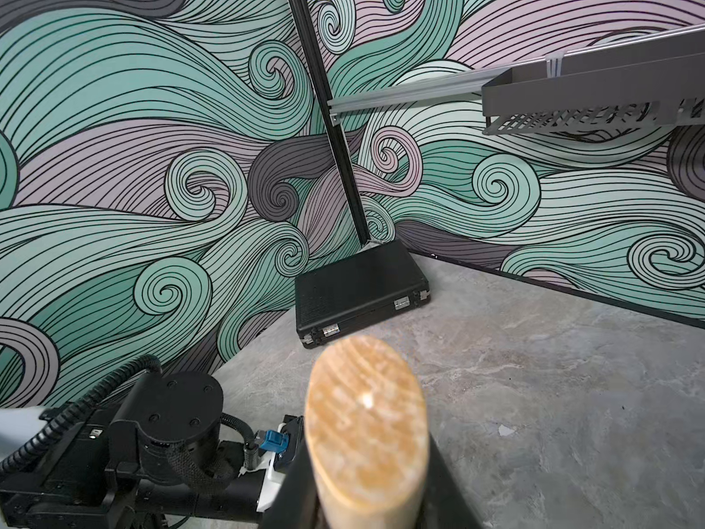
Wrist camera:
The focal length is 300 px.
Give me the direct distance from point (691, 189) to point (495, 239). [centimetres] A rough figure will do. Number only.
32
Based on this photo, what's the distance between point (467, 439) and point (419, 485)? [centimetres] A rough figure will do. Number only.
45
is the camera less than 80 cm away from point (663, 302)
Write 1 for yes and 0 for no.
1
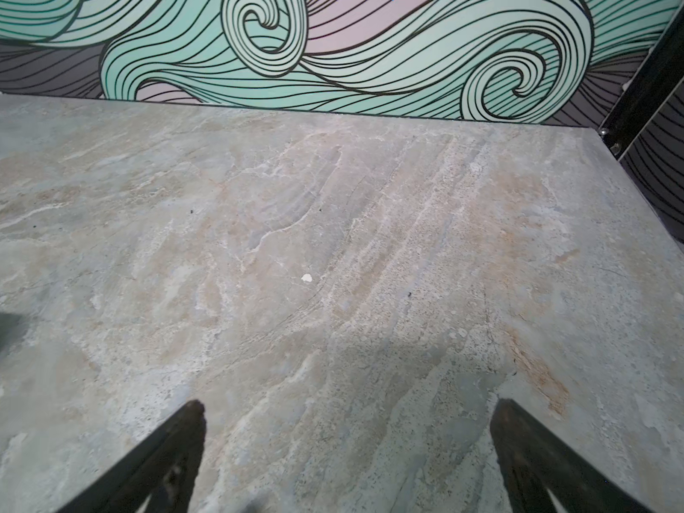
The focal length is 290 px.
Give me the direct distance from point (109, 347) to point (304, 455). [centimetres] A rough figure will do. Number only.
15
Based on this photo, what's the distance between point (519, 296) and point (599, 90)? [centimetres] A rough figure will do. Number only.
33
is the camera less than 10 cm away from point (304, 455)
Write 1 for yes and 0 for no.
0
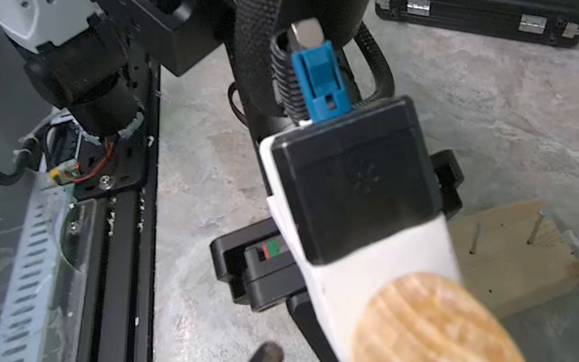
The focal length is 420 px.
Give me the direct distance from point (570, 170) to point (75, 124). [centimetres] A rough figure will do. Number only.
58
Based on this photo, what's the distance between point (199, 230) and point (120, 280)? [centimetres] A rough figure will do. Number only.
8
is the camera less than 100 cm away from point (120, 280)
Write 1 for yes and 0 for no.
1
